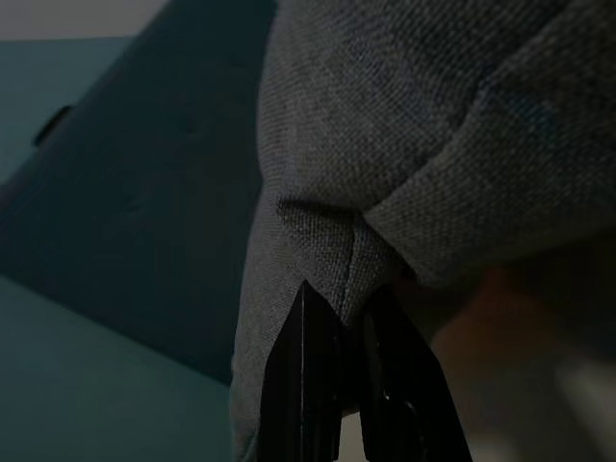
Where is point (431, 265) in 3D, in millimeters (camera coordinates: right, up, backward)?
(24, -7, -75)

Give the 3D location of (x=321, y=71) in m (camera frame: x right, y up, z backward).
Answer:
(0.003, 0.027, -0.068)

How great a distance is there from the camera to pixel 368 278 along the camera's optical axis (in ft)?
0.26

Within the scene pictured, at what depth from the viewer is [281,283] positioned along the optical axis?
0.322 feet

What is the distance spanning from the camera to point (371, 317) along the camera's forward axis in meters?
0.08

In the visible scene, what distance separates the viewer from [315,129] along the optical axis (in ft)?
0.23

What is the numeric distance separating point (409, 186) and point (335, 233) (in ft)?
0.06

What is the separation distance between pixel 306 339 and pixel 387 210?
2.9 cm

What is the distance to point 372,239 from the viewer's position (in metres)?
0.07

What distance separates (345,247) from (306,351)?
2.1 cm

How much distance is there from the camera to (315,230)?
79 mm

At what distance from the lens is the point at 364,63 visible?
0.06 metres

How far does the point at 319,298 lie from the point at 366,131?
0.04m

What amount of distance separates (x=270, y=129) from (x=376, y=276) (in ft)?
0.13

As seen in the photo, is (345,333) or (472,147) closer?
(472,147)

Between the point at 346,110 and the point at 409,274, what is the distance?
0.128 feet

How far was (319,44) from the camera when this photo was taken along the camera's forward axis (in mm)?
68

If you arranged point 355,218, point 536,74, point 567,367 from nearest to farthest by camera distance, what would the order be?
point 536,74
point 355,218
point 567,367

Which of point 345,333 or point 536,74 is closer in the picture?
point 536,74

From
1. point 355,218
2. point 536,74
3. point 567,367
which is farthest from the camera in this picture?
point 567,367

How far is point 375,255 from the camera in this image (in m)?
0.08

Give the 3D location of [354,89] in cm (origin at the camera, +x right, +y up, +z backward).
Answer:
(0.8, 2.3, -6.4)
